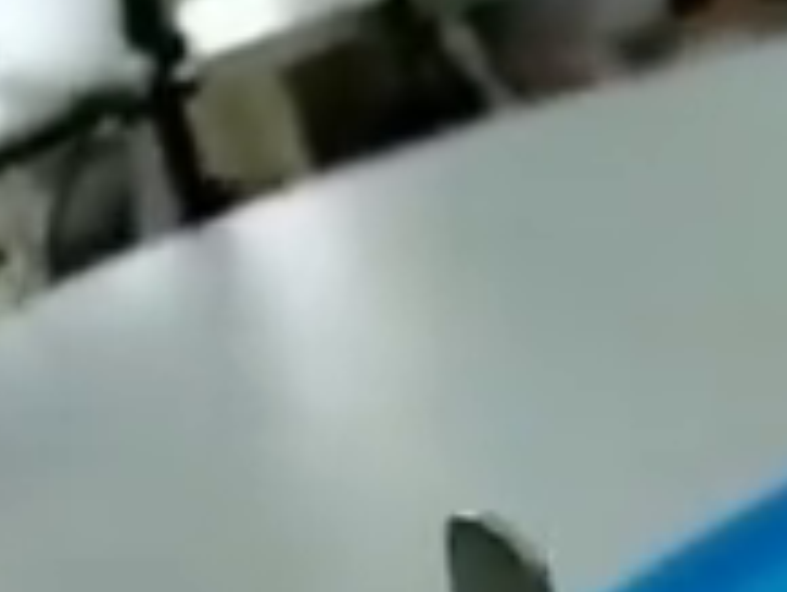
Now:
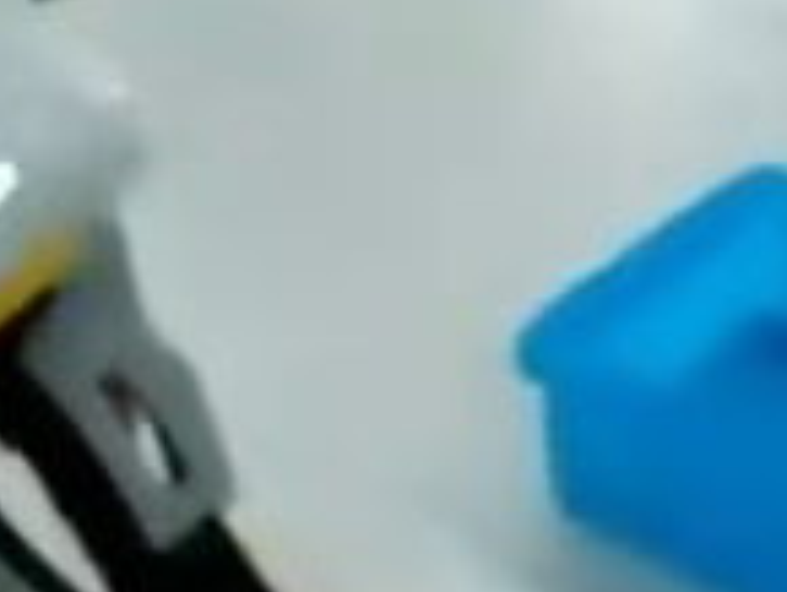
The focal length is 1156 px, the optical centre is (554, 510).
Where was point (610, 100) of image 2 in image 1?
out of view
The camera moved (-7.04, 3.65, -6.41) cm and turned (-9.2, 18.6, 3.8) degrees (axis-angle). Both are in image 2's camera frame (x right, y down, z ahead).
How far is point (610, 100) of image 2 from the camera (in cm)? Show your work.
In image 1: out of view, so can't triangulate
Depth ~ 50.5 cm
